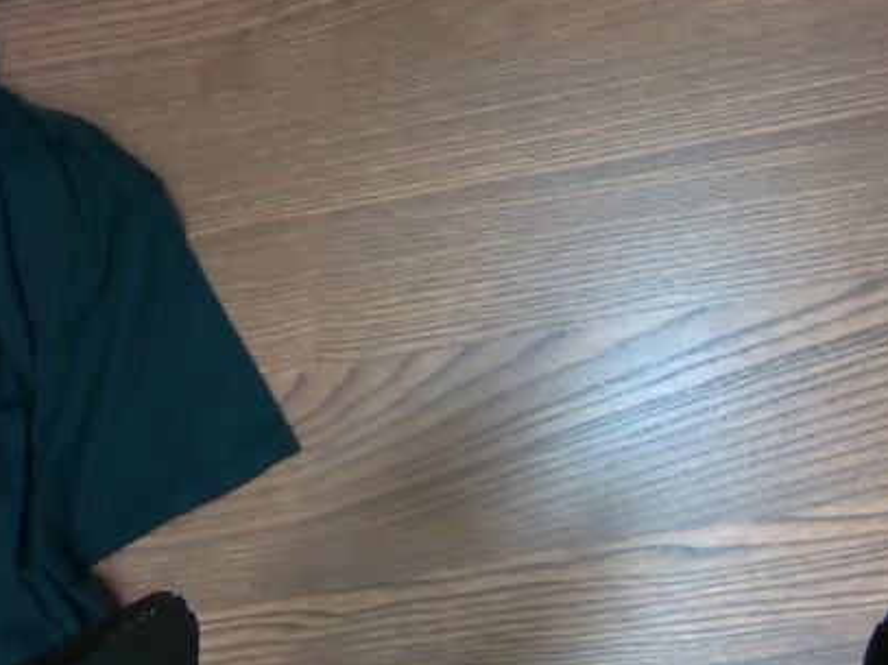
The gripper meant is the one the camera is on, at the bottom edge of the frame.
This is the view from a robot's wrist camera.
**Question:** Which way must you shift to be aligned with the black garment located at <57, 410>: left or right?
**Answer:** left

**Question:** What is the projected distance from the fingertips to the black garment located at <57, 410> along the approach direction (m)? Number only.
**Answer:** 0.270

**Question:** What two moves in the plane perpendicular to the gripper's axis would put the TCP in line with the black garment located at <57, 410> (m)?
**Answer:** 0.265 to the left; 0.112 down

